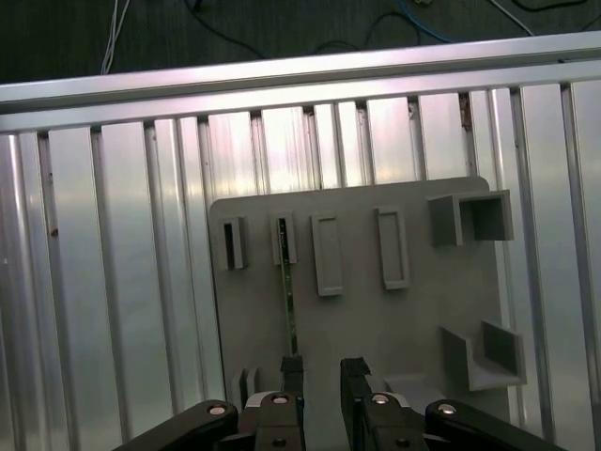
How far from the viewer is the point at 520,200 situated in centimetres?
28.4

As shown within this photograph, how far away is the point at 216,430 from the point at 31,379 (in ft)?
0.825

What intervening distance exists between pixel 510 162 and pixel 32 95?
36.0 centimetres

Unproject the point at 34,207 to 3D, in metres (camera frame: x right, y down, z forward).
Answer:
(-0.196, -0.018, 0.273)

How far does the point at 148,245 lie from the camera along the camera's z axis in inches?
10.78

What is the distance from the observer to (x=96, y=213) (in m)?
0.273

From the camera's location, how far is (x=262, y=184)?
0.918 ft

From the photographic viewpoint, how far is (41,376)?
27.1 cm

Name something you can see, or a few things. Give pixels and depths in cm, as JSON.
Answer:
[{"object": "tray", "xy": [358, 323], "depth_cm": 26.9}, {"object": "table", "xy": [114, 283], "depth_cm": 27.3}]

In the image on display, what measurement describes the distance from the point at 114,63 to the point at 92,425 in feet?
3.701

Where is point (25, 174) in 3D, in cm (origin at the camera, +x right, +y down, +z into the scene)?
(-20.2, -4.2, 27.3)

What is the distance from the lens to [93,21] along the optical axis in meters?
1.107

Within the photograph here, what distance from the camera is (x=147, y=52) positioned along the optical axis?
1.105 meters

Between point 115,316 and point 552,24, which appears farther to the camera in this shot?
point 552,24

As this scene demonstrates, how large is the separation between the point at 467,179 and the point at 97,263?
0.280 meters

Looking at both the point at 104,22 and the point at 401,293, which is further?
the point at 104,22

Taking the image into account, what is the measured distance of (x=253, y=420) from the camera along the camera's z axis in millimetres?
108
